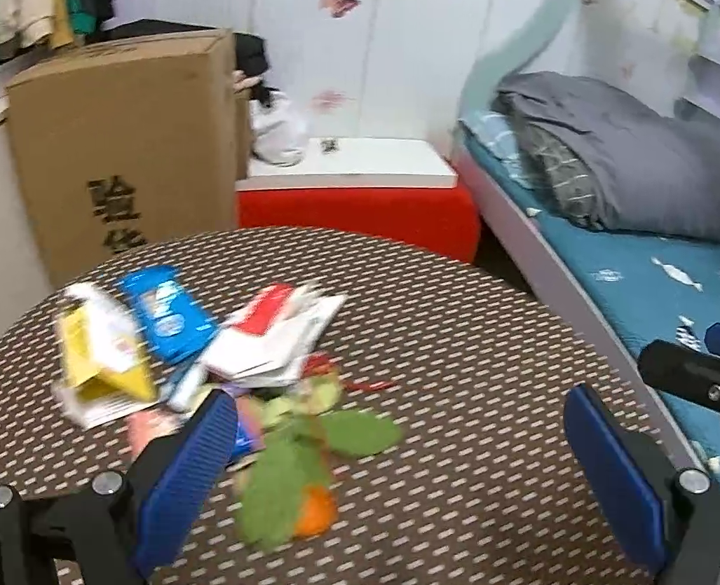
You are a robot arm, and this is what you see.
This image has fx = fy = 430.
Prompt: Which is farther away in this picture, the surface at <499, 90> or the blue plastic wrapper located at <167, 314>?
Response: the surface at <499, 90>

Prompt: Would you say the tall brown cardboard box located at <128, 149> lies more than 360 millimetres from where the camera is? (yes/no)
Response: yes

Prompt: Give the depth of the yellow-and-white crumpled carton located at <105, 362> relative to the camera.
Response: approximately 243 millimetres

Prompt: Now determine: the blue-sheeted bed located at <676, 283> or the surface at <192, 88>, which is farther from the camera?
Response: the blue-sheeted bed located at <676, 283>

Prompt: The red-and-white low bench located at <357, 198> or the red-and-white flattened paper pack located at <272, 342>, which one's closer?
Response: the red-and-white flattened paper pack

